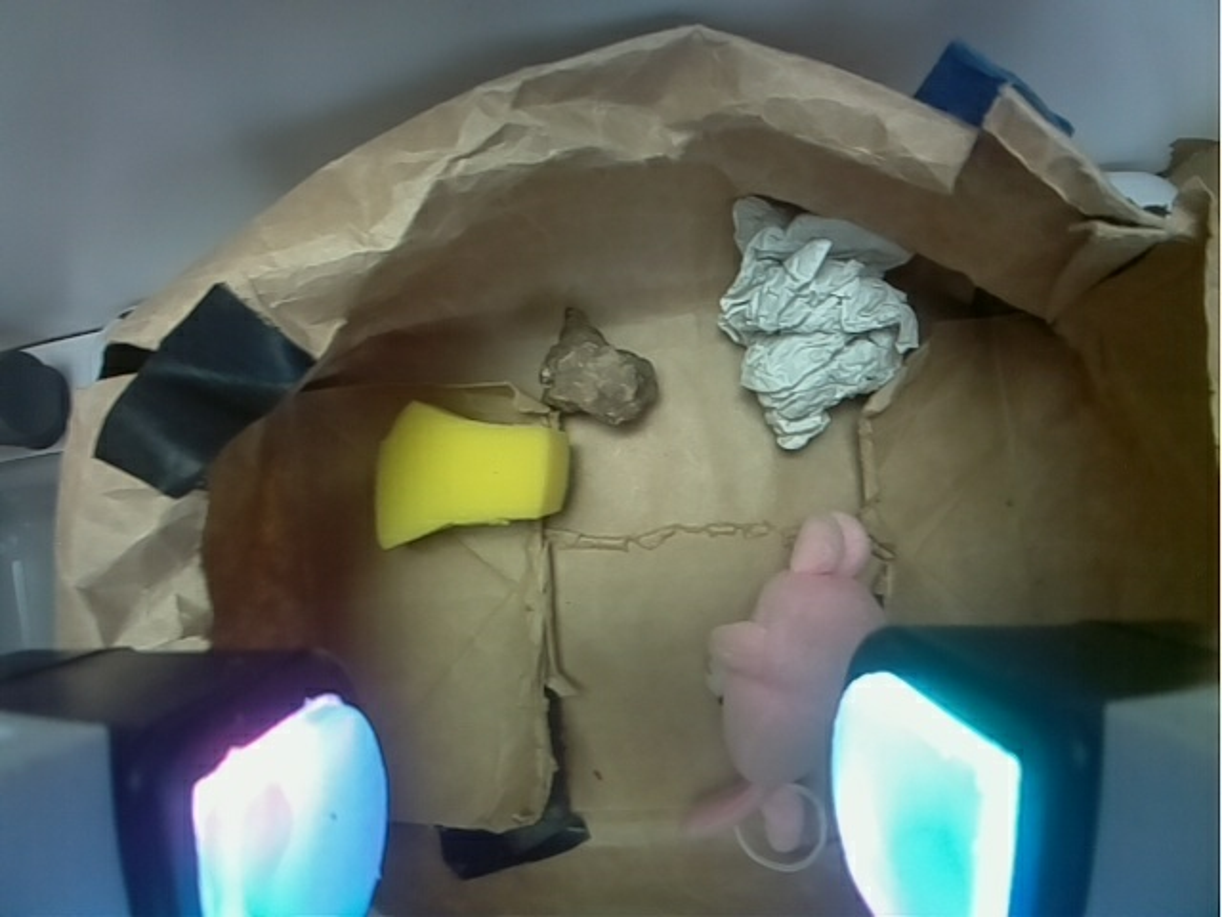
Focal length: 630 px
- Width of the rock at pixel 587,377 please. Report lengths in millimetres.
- The rock at pixel 587,377: about 33 millimetres.
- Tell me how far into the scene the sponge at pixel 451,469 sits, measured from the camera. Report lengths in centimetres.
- That's 18.3 centimetres.
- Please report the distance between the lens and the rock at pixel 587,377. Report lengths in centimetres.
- The rock at pixel 587,377 sits about 18.6 centimetres away.
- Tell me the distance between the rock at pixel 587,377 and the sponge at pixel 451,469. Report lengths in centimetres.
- I'd say 4.8 centimetres.
